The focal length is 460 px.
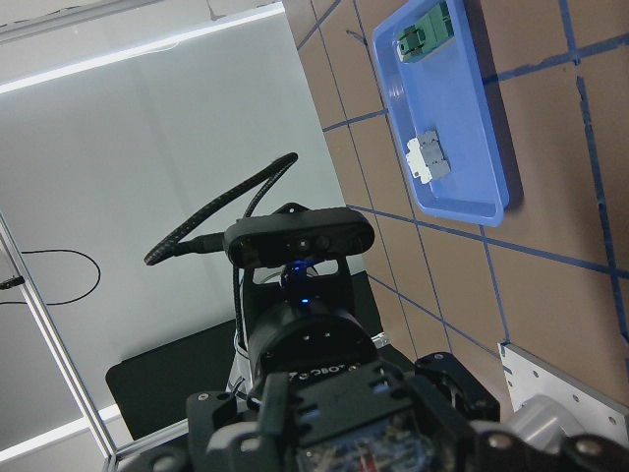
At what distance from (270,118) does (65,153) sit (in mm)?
1011

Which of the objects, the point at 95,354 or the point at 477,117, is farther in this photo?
the point at 95,354

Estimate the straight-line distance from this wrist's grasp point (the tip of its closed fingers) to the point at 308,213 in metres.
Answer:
0.132

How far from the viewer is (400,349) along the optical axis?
1420mm

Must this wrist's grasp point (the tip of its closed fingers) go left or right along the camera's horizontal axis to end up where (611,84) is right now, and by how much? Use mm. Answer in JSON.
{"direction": "right", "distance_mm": 266}

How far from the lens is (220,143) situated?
2.342 metres

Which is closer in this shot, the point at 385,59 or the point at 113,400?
the point at 385,59

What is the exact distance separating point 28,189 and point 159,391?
1.183m

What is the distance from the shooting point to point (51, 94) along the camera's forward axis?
7.063 ft

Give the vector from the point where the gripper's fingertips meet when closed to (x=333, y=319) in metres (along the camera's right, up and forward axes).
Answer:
(-0.002, 0.011, 0.095)

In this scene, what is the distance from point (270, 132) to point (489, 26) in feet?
6.279

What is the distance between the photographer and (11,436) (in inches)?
87.74

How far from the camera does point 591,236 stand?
20.46 inches

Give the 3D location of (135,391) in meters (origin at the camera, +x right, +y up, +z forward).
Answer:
(-0.923, -0.792, 2.323)

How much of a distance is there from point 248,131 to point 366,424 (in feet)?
7.657

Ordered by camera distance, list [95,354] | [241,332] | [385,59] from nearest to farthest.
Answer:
1. [241,332]
2. [385,59]
3. [95,354]

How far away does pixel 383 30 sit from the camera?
2.457 ft

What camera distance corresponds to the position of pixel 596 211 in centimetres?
49.9

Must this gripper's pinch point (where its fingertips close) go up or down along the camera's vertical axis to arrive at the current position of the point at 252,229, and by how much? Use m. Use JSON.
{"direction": "up", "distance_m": 0.061}

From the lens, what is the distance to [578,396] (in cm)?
63.5

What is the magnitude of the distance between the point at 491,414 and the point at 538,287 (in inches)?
19.91

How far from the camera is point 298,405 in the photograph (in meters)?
0.147

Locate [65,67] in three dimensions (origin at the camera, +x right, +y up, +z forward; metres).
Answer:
(-1.186, 0.797, 2.150)

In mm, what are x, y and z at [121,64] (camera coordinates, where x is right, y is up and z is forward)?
(-942, 829, 2202)

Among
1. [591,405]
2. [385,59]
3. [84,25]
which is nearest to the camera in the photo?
[591,405]

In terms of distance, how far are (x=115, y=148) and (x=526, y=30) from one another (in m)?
2.131
